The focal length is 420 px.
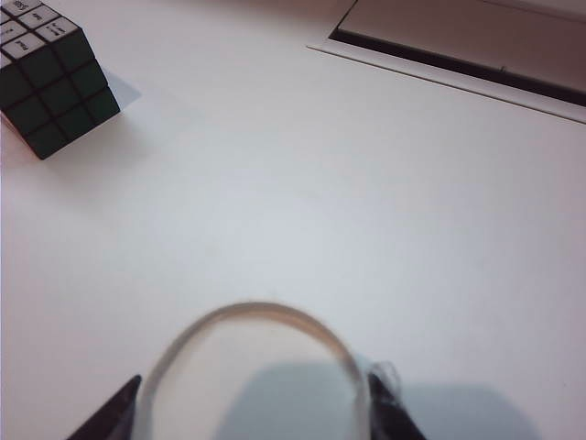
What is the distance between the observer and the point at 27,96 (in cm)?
22.2

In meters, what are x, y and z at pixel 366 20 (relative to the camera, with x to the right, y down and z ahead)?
(0.052, -0.149, 0.316)

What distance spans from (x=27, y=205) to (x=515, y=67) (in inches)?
12.38

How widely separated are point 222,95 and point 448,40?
0.165 m

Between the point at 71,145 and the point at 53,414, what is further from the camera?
the point at 71,145

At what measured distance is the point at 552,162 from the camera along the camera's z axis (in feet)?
0.770

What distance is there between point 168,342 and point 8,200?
0.133 m

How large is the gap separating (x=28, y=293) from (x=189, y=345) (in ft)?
0.499

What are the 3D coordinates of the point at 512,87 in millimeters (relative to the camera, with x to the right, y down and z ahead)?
(138, -84, 270)

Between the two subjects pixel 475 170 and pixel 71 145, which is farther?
pixel 71 145

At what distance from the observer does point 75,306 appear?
7.78 inches

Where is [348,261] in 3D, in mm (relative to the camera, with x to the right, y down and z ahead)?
(25, 21, 205)

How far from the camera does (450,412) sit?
167 millimetres

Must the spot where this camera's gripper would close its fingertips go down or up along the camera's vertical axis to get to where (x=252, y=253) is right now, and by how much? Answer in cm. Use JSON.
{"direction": "up", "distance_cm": 2.0}

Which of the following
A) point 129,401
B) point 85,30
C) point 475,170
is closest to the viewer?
point 129,401

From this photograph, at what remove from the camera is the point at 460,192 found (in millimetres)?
226

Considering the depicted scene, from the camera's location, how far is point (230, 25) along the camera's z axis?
32.0cm

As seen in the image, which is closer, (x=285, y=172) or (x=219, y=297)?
(x=219, y=297)

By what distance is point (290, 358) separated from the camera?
0.091 m

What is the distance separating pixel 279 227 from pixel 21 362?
0.131 metres

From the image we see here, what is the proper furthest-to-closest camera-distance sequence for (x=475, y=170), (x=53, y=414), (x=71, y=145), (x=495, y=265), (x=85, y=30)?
(x=85, y=30)
(x=71, y=145)
(x=475, y=170)
(x=495, y=265)
(x=53, y=414)

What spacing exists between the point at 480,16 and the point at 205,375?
331 millimetres

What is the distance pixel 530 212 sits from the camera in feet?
0.713

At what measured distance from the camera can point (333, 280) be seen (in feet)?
0.656

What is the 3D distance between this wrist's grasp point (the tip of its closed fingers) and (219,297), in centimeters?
10.6

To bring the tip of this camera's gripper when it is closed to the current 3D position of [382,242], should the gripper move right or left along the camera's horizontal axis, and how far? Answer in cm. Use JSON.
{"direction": "right", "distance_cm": 5.1}

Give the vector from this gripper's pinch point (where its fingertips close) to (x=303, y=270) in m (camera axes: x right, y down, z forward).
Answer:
(0.011, -0.012, 0.108)
